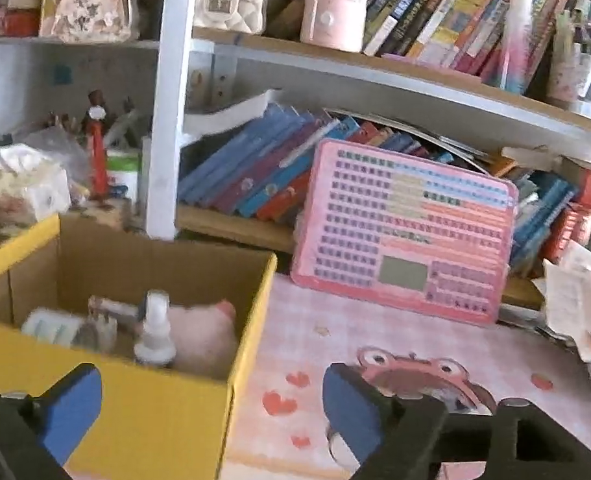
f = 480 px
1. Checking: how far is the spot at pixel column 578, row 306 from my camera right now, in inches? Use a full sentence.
Relative to the camera, the spot at pixel column 578, row 306 sits at a depth of 23.3 in.
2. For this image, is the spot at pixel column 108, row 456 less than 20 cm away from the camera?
No
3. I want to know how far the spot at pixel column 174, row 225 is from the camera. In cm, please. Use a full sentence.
The spot at pixel column 174, row 225 is at a depth of 73.7 cm.
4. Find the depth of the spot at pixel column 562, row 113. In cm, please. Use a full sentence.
The range from the camera to the spot at pixel column 562, row 113 is 60.3 cm.
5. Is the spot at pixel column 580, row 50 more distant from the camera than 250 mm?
Yes
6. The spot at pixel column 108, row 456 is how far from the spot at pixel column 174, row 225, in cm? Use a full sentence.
The direct distance between the spot at pixel column 174, row 225 and the spot at pixel column 108, row 456 works out to 47.3 cm.
